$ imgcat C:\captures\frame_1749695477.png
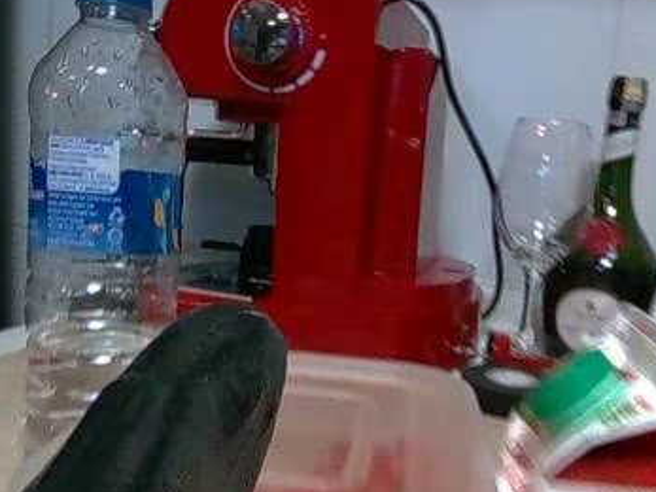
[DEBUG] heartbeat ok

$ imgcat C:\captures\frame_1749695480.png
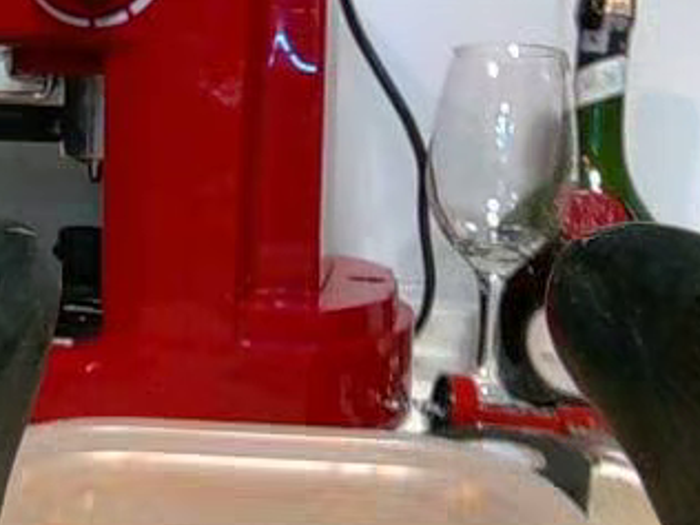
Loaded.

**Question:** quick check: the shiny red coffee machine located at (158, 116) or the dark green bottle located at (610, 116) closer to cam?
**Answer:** The closer one is the shiny red coffee machine.

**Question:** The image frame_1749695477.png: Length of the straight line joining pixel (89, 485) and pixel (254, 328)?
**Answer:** 3.5 centimetres or so.

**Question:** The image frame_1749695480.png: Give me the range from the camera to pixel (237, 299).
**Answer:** 41.8 centimetres.

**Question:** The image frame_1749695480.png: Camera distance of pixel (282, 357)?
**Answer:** It's roughly 41.4 centimetres from the lens.

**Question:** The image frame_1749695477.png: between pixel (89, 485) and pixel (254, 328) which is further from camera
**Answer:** Pixel (254, 328) is more distant.

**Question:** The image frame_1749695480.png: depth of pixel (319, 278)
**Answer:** Around 44.8 centimetres.

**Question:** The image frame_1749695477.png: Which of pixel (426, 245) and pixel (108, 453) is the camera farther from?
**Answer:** Pixel (426, 245) lies farther out.

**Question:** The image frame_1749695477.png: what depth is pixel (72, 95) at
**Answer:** The camera is 31.3 centimetres from pixel (72, 95).

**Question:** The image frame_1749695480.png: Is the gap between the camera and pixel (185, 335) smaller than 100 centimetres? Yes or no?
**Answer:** yes

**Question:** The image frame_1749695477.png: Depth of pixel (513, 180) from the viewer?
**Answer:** 59.5 centimetres.

